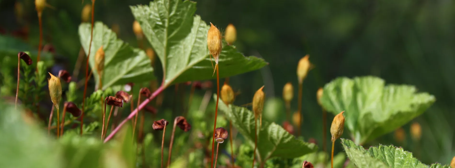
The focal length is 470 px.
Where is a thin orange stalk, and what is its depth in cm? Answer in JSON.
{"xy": [300, 107], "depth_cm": 11.2}
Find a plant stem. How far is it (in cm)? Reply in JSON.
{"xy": [135, 112], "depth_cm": 9.3}
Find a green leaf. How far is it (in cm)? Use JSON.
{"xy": [374, 104], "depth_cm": 11.6}
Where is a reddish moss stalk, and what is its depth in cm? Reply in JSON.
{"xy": [108, 121], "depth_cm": 8.6}
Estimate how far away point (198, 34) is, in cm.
9.4
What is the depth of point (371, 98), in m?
0.118
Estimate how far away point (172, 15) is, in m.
0.094
